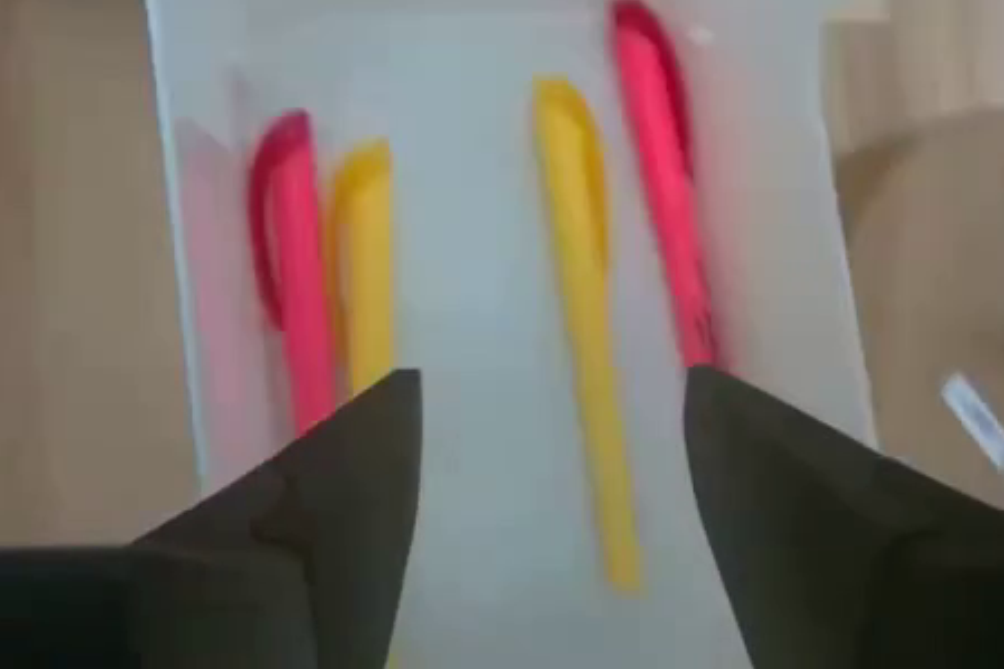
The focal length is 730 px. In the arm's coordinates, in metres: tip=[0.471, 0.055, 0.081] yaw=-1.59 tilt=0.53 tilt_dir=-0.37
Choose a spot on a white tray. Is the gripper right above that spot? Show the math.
White tray: pixel (497, 133)
Going straight down, the gripper lands at: (464, 384)
Error right in the picture: about 0.008 m
Error up in the picture: about 0.069 m
Picture right, in the arm's axes = (cos(yaw), sin(yaw)) = (cos(-1.59), sin(-1.59)) = (-0.019, -1.000)
Picture up, in the arm's axes = (-sin(yaw), cos(yaw)) = (1.000, -0.019)
Move = error right * picture right + error up * picture up = 0.008 * (-0.019, -1.000) + 0.069 * (1.000, -0.019) = (0.069, -0.009) m
Goal = tip + move = (0.471, 0.055) + (0.069, -0.009) = (0.540, 0.046) m
Length of the move = sqrt(0.069^2 + (-0.009)^2) = 0.070 m
Lined up (within 0.02 m)? 0.070 >= 0.02, so no
